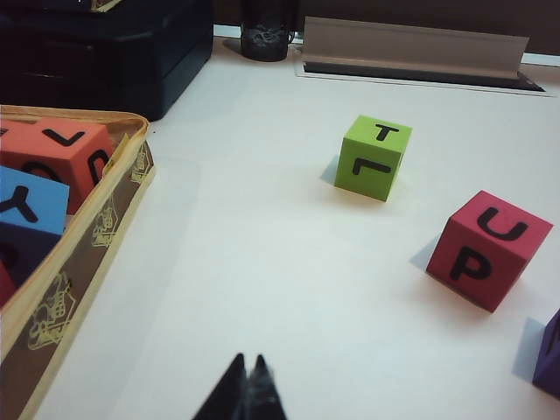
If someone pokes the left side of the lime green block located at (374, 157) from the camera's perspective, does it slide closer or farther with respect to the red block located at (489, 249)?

closer

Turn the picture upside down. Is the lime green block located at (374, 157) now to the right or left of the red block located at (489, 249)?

right

